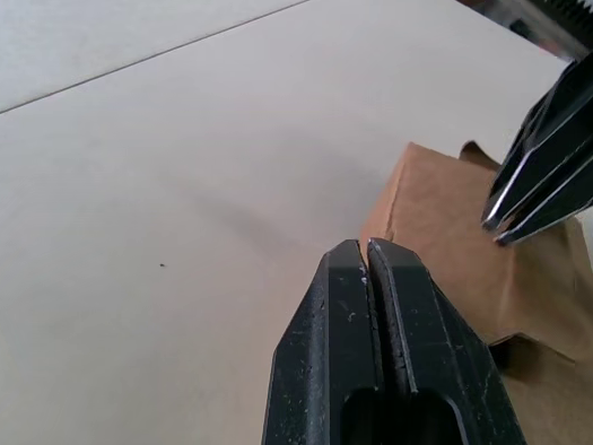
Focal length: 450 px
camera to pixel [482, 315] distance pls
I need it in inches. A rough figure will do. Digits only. 4
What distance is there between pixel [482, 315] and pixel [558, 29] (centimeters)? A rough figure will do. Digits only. 10
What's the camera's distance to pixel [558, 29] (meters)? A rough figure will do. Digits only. 0.14
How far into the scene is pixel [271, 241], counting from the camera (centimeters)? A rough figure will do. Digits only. 18
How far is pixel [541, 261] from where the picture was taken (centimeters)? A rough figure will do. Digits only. 11
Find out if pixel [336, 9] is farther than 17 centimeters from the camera Yes.
